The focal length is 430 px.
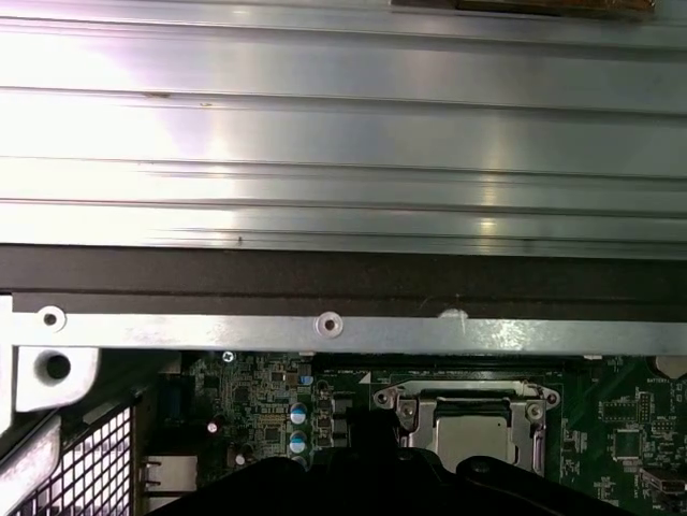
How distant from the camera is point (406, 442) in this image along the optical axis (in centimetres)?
22.5

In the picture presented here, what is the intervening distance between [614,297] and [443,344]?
34 millimetres

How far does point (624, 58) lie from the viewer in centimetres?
25.6

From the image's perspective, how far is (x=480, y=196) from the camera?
25.9cm

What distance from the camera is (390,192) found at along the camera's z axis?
0.257 m

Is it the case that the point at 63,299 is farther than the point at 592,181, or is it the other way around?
the point at 592,181

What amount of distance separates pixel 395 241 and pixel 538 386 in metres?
0.114

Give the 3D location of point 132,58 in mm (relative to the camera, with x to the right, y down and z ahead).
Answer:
(-120, -116, 238)

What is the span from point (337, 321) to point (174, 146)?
0.210m

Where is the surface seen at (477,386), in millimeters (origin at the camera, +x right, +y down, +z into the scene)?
(73, 67, 230)

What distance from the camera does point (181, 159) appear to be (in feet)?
0.814

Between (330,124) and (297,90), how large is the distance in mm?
26

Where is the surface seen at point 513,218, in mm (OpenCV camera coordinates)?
(105, -28, 261)

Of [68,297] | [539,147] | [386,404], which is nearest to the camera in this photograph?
[68,297]

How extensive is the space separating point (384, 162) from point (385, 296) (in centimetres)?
18.8

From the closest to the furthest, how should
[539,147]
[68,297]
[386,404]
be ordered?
1. [68,297]
2. [386,404]
3. [539,147]

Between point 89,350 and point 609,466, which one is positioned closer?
point 89,350

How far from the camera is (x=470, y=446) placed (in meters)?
0.223

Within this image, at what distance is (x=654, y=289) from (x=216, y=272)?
3.25 inches

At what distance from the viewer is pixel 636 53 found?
0.841 ft

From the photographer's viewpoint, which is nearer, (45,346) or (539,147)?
(45,346)

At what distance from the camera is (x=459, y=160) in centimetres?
25.5

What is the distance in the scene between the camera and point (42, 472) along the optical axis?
91mm
